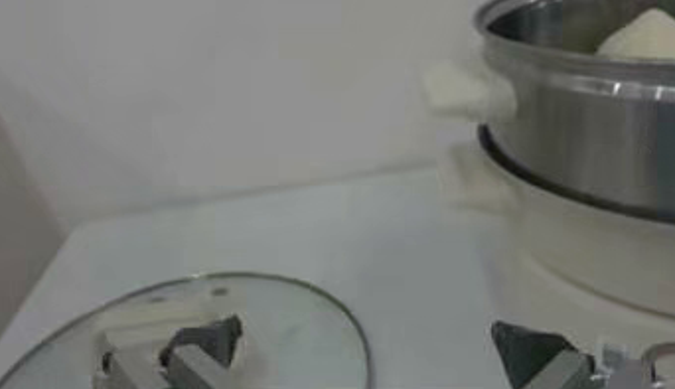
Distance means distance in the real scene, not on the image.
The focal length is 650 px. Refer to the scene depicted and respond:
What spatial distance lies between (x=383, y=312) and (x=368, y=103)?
27.4 centimetres

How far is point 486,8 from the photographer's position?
411mm

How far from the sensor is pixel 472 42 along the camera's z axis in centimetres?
67.6

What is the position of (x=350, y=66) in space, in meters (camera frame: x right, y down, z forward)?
(0.014, -0.136, 0.686)

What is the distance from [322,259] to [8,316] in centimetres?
46.8

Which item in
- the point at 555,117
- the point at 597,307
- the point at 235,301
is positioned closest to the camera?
the point at 555,117

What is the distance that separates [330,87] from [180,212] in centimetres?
21.6

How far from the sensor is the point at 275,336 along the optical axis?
1.639 ft

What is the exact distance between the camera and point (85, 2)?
2.153ft

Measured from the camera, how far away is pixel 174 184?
0.744 m

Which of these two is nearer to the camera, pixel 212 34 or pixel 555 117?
pixel 555 117

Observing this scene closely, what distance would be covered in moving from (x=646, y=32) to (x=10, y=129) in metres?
0.638

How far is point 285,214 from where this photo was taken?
680mm

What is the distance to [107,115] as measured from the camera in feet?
2.327

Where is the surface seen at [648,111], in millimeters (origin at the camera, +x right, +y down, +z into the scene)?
(130, -35, 269)

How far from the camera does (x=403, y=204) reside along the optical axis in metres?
0.662

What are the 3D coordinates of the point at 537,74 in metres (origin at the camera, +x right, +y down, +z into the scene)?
(0.097, -0.058, 0.310)

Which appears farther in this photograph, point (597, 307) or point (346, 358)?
point (346, 358)

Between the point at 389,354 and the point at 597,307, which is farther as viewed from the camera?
the point at 389,354

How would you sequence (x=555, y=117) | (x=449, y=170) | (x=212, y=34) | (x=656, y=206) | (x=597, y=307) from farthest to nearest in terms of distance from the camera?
(x=212, y=34), (x=449, y=170), (x=597, y=307), (x=555, y=117), (x=656, y=206)

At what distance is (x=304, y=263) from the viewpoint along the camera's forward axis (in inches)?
23.30

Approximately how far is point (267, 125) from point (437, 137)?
189 millimetres
